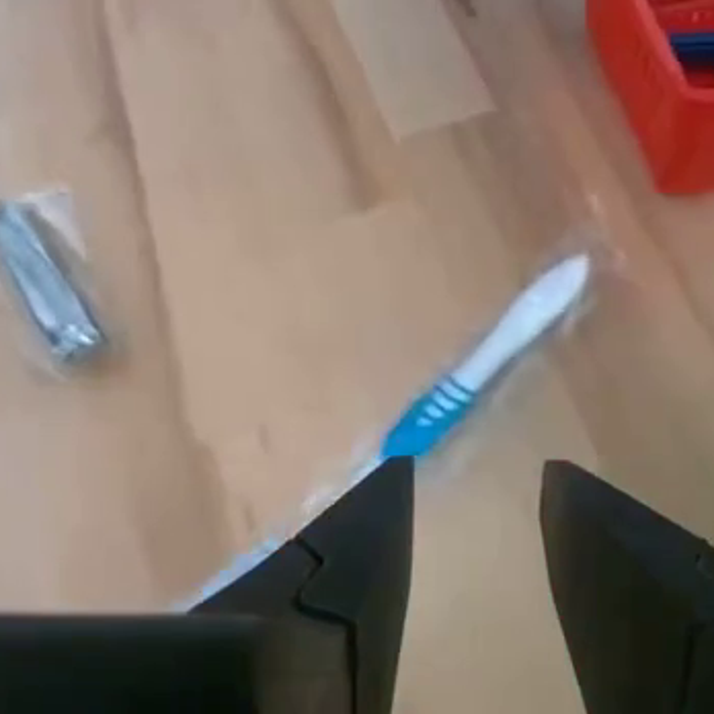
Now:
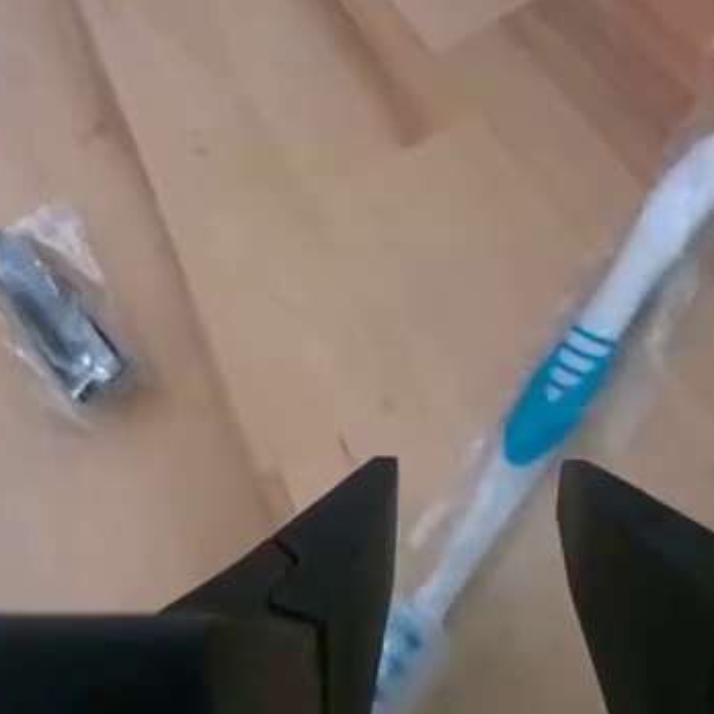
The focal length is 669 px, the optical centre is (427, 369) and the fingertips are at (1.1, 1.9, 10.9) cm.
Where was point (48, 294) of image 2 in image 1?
[43, 264]
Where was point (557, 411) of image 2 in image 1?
[424, 433]
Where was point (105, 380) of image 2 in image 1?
[88, 347]
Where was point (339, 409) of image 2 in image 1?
[268, 404]
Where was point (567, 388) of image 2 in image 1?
[433, 419]
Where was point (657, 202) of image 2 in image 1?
[525, 298]
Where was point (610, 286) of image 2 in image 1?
[479, 353]
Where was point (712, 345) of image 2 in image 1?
[541, 407]
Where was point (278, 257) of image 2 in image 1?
[239, 277]
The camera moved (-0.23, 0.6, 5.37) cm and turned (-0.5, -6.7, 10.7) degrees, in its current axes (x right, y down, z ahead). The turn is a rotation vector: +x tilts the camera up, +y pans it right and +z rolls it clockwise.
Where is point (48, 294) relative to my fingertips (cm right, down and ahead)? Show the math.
In image 1: (43, 264)
Lens distortion: small
Corrected for the turn = (43, 264) rotated by (0.5, 6.7, -10.7) degrees = (128, 326)
Shift in x = 128 - 48 = 80 px
Pixels from centre = 128 - 427 = -299 px
Depth = (focal length · move right - pixels from centre · move ahead) / shift = (669 · (-0.23) - (-299) · 5.37) / 80 = (-153.87 - (-1605.63)) / 80 = 1451.76 / 80 = 18.1 cm
Right of the camera = (x - centre x) · depth / focal length = (48 - 427) · 18.1 / 669 = -10.3 cm
Down from the camera = (y - centre y) · depth / focal length = (294 - 369) · 18.1 / 669 = -2.0 cm
Offset = (right, down, depth) - fingertips = (-10.3, -2.0, 18.1) - (1.1, 1.9, 10.9) = (-11.4, -3.9, 7.2) cm
Between the fingers? no
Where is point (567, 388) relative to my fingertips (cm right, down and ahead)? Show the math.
In image 1: (433, 419)
Lens distortion: small
Corrected for the turn = (433, 419) rotated by (0.5, 6.7, -10.7) degrees = (520, 404)
Shift in x = 520 - 567 = -47 px
Pixels from centre = 520 - 427 = 93 px
Depth = (focal length · move right - pixels from centre · move ahead) / shift = (669 · (-0.23) - 93 · 5.37) / (-47) = (-153.87 - 499.41) / (-47) = -653.28 / (-47) = 13.9 cm
Right of the camera = (x - centre x) · depth / focal length = (567 - 427) · 13.9 / 669 = 2.9 cm
Down from the camera = (y - centre y) · depth / focal length = (388 - 369) · 13.9 / 669 = 0.4 cm
Offset = (right, down, depth) - fingertips = (2.9, 0.4, 13.9) - (1.1, 1.9, 10.9) = (1.8, -1.5, 3.0) cm
Between the fingers? no
